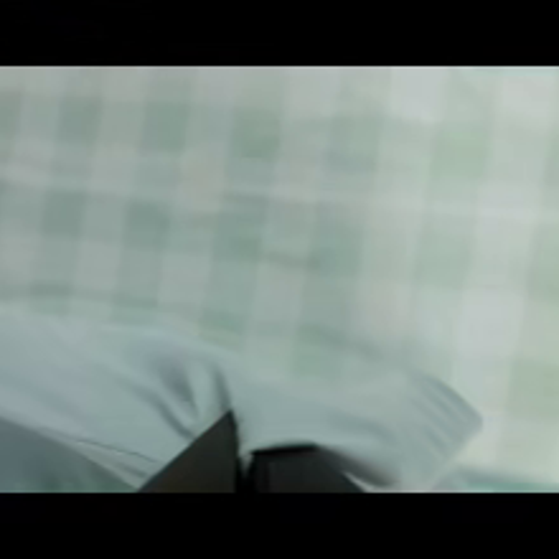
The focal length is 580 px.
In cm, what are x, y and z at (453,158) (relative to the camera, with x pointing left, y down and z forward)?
(-13.2, -9.1, 45.9)

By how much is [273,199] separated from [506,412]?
238mm

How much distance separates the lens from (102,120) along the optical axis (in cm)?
50.5

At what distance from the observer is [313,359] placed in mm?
456

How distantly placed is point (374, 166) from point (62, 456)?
0.33 meters

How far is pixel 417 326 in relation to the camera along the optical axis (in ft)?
1.47

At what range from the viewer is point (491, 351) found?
435mm

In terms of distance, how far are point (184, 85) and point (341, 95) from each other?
5.22 inches

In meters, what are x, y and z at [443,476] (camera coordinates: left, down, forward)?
(-0.120, 0.145, 0.429)

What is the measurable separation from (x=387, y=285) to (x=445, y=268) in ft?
0.15

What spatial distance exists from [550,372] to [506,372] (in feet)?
0.09

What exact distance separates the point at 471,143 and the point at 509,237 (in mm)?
77

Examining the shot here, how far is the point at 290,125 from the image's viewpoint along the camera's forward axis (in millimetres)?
481

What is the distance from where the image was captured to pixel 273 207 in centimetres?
47.7

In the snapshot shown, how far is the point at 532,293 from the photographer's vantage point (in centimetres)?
43.5

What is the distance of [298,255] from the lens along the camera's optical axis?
470 millimetres

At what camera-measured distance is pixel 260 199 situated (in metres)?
0.48

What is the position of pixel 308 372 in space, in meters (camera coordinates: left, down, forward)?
(-0.023, 0.073, 0.455)
